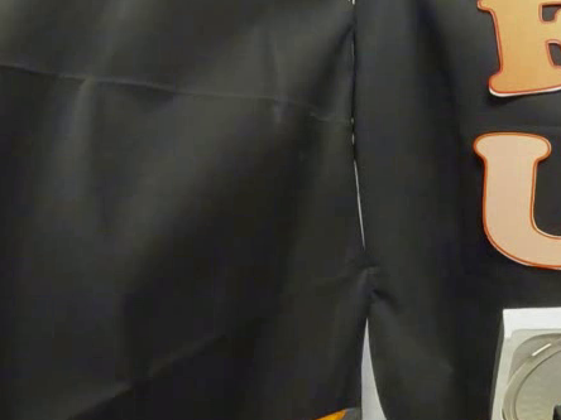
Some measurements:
camera-to-surface at (272, 165) distance = 70.5 centimetres.
distance camera to the surface at (245, 227) = 64.6 centimetres.
depth reading for the surface at (379, 28) = 92.3 centimetres.
